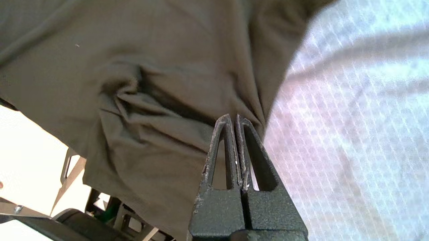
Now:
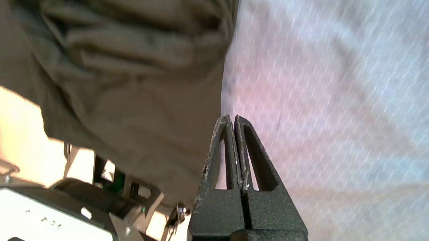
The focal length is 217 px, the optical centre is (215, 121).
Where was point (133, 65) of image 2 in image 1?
[182, 146]
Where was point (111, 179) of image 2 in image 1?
[104, 208]
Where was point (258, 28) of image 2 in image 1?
[281, 130]
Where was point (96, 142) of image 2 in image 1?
[126, 191]
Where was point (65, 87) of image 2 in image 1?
[115, 149]
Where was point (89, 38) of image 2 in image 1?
[151, 122]
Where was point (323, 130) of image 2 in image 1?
[324, 212]
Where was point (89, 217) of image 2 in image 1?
out of view
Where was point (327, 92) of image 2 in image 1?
[329, 184]
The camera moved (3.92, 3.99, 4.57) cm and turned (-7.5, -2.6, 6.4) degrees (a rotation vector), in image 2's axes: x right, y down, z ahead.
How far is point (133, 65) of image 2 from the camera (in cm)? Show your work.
In image 1: (182, 146)
Lens distortion: small
Corrected for the turn = (182, 146) rotated by (7.5, 2.6, -6.4) degrees = (194, 120)
Disparity in x = 194 - 133 = 61 px
Pixels from centre = 194 - 215 = -21 px
Depth = (focal length · move right - pixels from centre · move ahead) / disparity = (217 · 3.92 - (-21) · 4.57) / 61 = (850.64 - (-95.97)) / 61 = 946.61 / 61 = 15.5 cm
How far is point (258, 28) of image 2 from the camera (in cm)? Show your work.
In image 1: (281, 130)
Lens distortion: small
Corrected for the turn = (281, 130) rotated by (7.5, 2.6, -6.4) degrees = (291, 93)
Disparity in y = 93 - 28 = 65 px
Pixels from centre = 93 - 121 = -28 px
Depth = (focal length · move down - pixels from centre · move ahead) / disparity = (217 · 3.99 - (-28) · 4.57) / 65 = (865.83 - (-127.96)) / 65 = 993.79 / 65 = 15.3 cm
